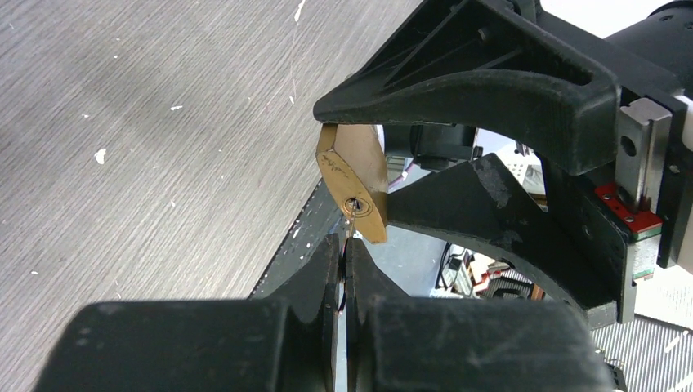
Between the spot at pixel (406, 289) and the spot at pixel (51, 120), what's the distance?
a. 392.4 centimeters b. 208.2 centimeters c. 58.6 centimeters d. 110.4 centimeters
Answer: c.
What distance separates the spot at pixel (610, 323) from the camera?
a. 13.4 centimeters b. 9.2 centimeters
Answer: a.
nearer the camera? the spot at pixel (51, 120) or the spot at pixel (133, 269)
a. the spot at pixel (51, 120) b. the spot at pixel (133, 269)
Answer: a.
